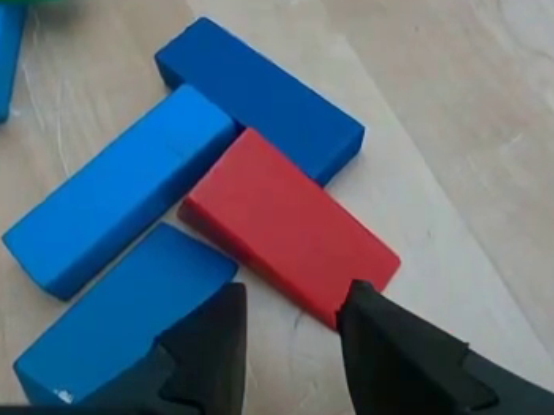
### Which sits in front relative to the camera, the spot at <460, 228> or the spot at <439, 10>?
spot at <460, 228>

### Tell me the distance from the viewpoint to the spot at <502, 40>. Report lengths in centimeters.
18.6

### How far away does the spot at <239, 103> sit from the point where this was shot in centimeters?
16.1

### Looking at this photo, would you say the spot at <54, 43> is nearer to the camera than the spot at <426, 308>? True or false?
false

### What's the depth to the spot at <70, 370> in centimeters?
12.1

